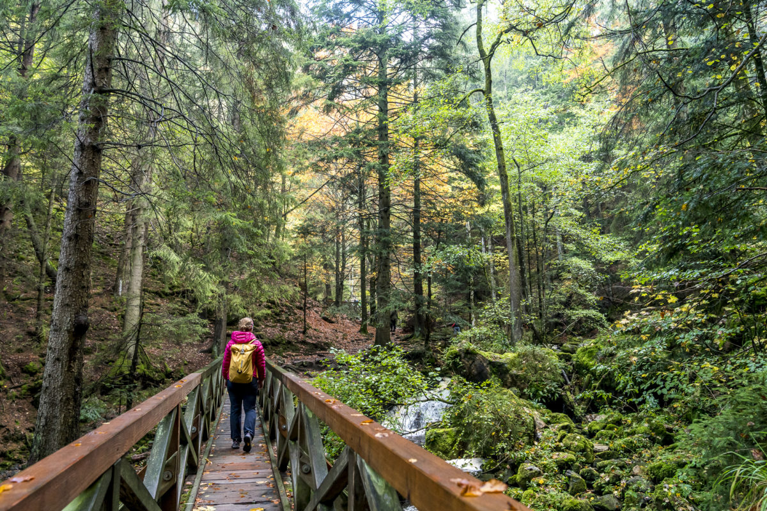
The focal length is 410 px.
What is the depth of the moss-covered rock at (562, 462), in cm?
632.6
